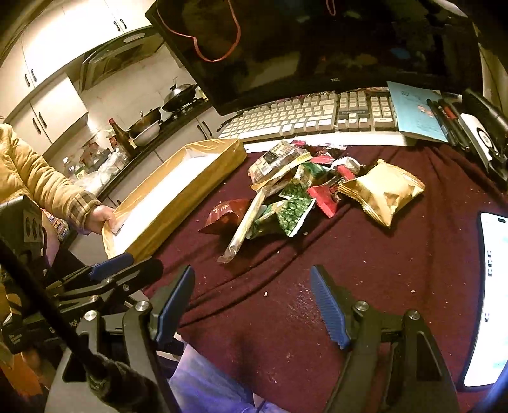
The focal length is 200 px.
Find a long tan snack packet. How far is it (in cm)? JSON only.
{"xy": [251, 214], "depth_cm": 19.4}
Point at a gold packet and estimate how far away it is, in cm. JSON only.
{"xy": [387, 187], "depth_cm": 14.3}
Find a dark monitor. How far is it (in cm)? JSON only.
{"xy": [293, 49], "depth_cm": 28.6}
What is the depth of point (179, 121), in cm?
109.8
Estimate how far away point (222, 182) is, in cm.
33.4
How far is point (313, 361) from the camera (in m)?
0.10
